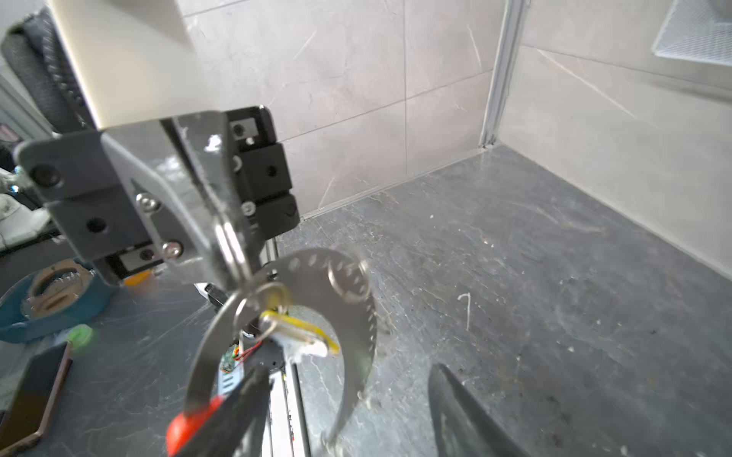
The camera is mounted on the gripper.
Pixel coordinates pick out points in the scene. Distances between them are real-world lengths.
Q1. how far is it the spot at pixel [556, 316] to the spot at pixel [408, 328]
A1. 241 millimetres

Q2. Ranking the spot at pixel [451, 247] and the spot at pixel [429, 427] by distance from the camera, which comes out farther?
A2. The spot at pixel [451, 247]

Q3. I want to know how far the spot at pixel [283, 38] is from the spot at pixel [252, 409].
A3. 606 millimetres

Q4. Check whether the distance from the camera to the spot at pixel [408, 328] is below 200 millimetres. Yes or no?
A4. No

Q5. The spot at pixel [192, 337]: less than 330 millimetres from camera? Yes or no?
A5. No

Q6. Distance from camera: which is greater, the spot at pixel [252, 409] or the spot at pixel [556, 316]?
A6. The spot at pixel [556, 316]

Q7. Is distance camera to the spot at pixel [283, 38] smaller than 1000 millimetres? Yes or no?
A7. Yes

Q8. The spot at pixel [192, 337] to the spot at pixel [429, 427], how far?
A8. 454 millimetres

